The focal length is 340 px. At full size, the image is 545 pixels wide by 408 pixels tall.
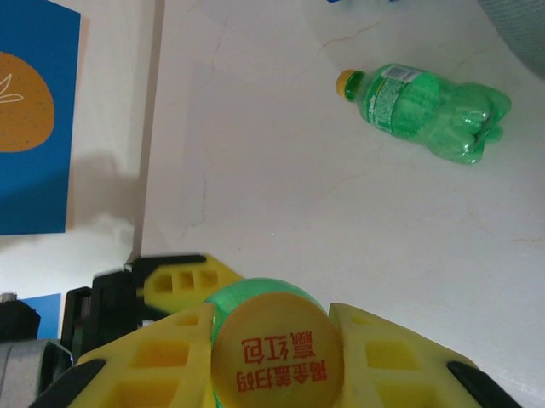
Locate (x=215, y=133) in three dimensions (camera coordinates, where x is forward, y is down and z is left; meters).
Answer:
(0.540, -0.113, 0.090)

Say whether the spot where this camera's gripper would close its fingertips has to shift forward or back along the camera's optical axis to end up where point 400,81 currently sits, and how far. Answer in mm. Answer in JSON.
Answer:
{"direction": "forward", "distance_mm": 188}

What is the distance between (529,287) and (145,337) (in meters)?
0.306

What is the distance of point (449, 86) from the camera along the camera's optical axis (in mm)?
263

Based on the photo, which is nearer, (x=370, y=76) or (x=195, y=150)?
(x=370, y=76)

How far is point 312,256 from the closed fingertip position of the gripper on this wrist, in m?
0.319

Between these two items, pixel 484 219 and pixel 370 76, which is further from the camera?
pixel 370 76

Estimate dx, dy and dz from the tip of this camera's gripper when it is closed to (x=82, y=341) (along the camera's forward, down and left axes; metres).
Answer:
(0.072, 0.035, 0.096)

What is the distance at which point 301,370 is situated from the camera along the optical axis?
0.074m

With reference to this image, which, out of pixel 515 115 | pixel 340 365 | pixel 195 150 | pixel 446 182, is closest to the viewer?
pixel 340 365

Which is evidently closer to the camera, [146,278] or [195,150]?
[146,278]

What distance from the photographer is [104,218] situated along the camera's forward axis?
0.698 metres

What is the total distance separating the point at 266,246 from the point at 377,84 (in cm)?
25.2

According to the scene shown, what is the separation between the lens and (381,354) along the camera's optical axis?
66 mm

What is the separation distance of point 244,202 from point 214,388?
0.419m

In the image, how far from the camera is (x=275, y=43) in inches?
17.93

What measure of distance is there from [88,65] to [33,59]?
89 mm

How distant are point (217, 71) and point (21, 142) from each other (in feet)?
1.187

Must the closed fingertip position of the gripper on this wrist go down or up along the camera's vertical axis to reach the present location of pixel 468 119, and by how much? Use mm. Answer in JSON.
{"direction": "up", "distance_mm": 96}

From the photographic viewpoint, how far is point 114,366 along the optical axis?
2.53 inches

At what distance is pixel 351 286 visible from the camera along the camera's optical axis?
0.371 meters

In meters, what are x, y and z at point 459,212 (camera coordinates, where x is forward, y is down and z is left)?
(0.300, 0.008, -0.170)

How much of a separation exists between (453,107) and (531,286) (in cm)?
15.7

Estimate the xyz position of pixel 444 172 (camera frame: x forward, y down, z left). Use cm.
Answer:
(30.9, -3.0, -16.2)

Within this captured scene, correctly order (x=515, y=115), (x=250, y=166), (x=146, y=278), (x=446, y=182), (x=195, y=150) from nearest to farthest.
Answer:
(x=146, y=278) → (x=515, y=115) → (x=446, y=182) → (x=250, y=166) → (x=195, y=150)

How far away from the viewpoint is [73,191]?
0.645 metres

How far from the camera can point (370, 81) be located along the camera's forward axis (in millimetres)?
309
